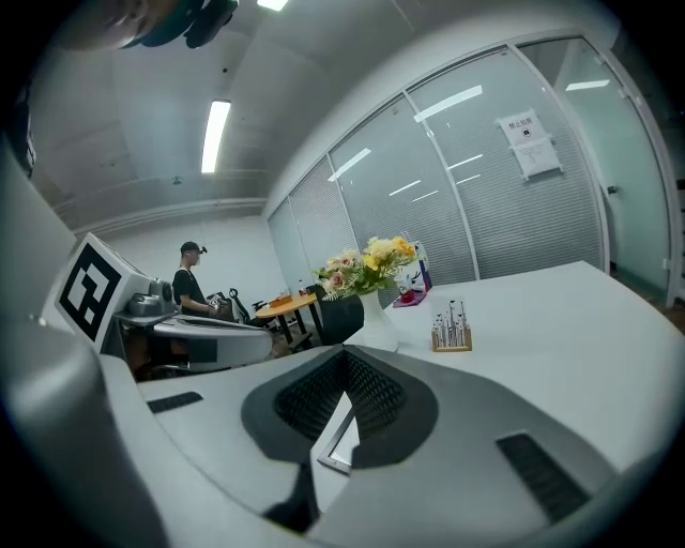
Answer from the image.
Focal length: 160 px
- point (384, 341) depth from viewpoint: 42cm.
- more distant: point (404, 277) or point (236, 276): Point (236, 276).
- camera depth of point (471, 314): 47cm.
- point (265, 143) distance to camera: 248cm.
